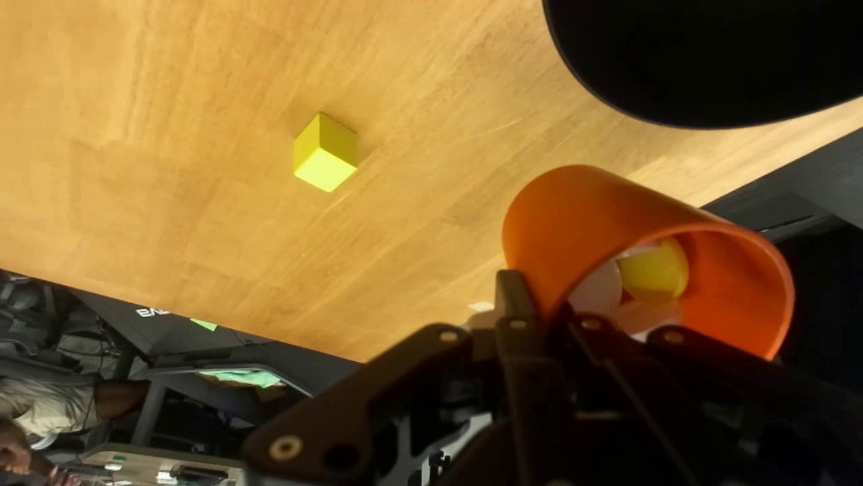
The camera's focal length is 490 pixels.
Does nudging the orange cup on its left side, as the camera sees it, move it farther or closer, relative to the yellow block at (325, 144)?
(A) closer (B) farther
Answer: B
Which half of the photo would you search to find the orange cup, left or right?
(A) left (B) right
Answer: B
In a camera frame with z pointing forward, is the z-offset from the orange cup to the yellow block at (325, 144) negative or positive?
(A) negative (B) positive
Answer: B
